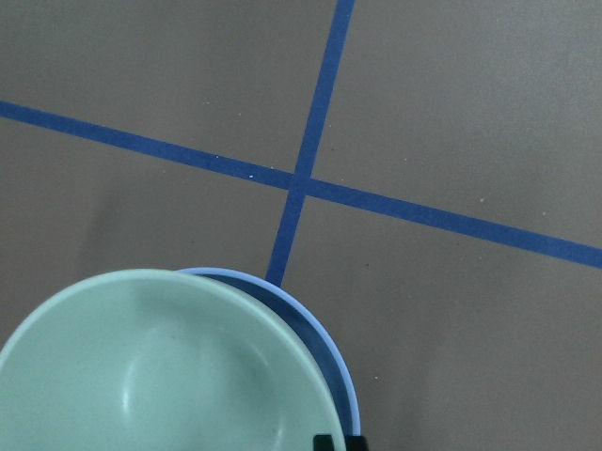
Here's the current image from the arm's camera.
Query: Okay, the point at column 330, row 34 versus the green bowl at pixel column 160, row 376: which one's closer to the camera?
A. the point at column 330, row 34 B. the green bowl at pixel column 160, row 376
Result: B
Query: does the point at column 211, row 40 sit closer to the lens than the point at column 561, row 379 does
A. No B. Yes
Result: A
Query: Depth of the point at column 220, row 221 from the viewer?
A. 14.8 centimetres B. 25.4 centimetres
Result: B
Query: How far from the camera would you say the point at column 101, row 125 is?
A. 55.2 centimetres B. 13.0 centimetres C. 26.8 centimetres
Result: C
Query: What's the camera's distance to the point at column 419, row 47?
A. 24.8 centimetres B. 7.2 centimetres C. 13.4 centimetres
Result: A
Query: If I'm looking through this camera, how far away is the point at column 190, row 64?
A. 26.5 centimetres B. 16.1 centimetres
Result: A
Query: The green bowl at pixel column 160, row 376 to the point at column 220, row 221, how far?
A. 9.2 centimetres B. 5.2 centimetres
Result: A
